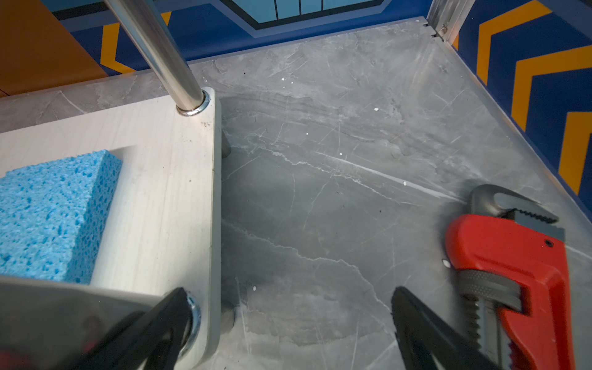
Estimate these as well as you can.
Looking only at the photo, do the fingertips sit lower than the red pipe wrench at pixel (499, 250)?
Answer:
yes
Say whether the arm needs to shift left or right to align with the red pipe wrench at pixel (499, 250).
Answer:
right
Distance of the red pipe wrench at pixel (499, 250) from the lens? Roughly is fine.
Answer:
approx. 14 centimeters
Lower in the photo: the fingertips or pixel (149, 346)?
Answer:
pixel (149, 346)
